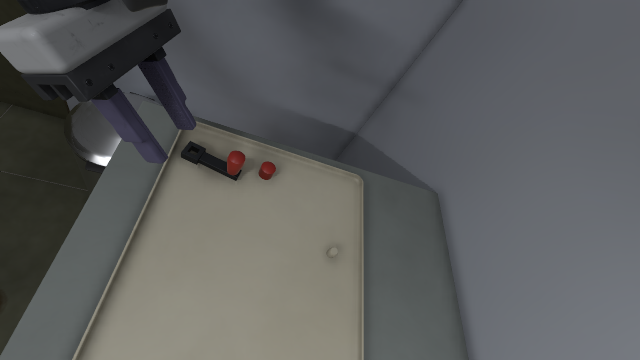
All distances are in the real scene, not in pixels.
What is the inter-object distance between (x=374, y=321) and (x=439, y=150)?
1.283 feet

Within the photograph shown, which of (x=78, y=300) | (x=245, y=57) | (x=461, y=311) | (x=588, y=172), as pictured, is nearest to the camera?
(x=78, y=300)

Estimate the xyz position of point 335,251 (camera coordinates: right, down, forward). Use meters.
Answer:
(0.022, 0.101, 0.434)

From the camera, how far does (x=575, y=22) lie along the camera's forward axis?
446 mm

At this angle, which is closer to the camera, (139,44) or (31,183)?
(139,44)

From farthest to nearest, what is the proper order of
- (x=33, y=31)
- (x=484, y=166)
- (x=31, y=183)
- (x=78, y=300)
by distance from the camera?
(x=31, y=183)
(x=484, y=166)
(x=78, y=300)
(x=33, y=31)

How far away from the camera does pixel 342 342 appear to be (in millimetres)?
388

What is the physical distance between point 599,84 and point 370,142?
24.73 inches

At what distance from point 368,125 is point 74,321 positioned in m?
0.905

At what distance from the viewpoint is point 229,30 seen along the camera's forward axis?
817 millimetres

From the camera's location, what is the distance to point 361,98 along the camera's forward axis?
98.2 cm

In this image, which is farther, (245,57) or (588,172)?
(245,57)

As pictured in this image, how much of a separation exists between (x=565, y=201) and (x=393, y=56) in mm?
601

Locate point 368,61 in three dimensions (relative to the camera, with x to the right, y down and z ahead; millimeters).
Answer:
(138, -336, 871)

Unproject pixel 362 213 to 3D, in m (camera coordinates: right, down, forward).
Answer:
(0.068, 0.054, 0.494)

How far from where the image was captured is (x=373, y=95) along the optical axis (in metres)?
0.969

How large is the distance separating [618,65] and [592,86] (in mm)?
32

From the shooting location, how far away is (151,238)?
1.182 feet

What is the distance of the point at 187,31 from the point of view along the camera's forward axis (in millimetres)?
827

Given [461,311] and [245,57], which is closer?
[461,311]

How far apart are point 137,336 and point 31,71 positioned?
9.98 inches

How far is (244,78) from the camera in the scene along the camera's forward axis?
943mm

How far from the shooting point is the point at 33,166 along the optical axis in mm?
1112
